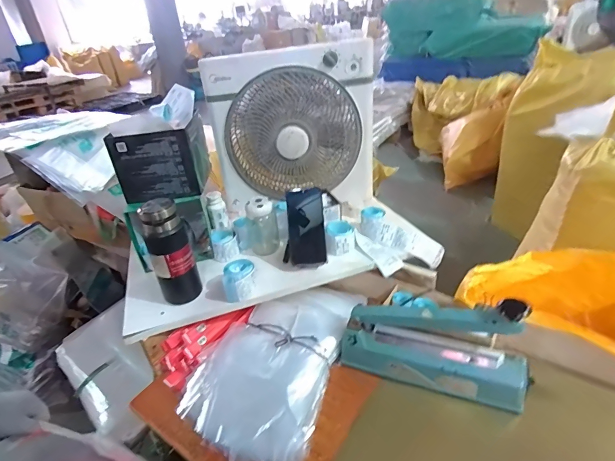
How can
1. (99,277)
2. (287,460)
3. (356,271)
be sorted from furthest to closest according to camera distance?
(99,277)
(356,271)
(287,460)

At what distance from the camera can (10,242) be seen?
4.207 ft

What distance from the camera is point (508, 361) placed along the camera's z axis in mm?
624

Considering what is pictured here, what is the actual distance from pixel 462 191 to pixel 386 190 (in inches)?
17.75

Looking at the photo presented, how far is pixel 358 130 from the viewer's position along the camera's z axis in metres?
0.91

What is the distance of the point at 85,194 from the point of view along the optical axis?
1.30m

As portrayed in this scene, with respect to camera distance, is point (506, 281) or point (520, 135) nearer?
point (506, 281)

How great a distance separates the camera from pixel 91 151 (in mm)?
1277

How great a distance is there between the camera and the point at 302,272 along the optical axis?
2.669 ft

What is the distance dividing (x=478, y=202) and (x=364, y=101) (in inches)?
67.77

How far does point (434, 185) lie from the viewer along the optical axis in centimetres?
241.8

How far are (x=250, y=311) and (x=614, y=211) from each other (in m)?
0.93

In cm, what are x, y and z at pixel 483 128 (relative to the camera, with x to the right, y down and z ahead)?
(100.2, -58.7, 220.8)

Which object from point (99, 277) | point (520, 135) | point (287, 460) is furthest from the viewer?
point (520, 135)

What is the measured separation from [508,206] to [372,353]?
1.46 m

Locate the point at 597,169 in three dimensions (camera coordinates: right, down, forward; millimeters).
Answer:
(676, -142, 923)

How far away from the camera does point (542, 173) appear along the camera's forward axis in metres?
1.66

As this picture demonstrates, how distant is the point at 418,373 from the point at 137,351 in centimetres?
81.4

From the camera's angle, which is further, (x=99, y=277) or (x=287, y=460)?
(x=99, y=277)

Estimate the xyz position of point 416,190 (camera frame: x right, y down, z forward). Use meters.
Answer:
(0.687, -0.255, 2.425)

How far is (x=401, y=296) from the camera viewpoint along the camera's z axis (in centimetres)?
82.3

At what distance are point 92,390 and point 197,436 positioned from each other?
53.0 cm

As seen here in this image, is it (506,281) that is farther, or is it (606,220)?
(606,220)
